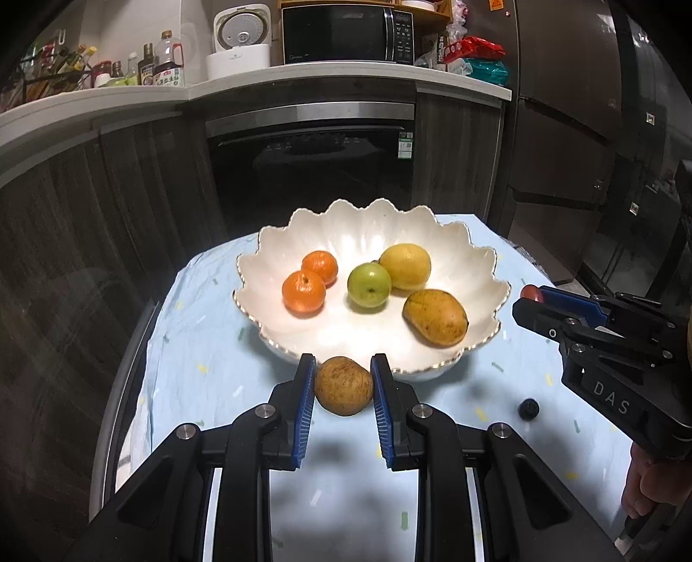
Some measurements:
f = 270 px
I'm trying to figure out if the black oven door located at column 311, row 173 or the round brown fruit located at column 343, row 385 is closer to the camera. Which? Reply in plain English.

the round brown fruit

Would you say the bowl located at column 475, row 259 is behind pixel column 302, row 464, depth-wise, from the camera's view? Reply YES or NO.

YES

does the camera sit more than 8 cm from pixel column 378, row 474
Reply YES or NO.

YES

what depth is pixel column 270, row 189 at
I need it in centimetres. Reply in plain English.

I'd say 71.4 cm.

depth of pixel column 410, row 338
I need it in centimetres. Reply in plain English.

Maybe 26.1 cm.

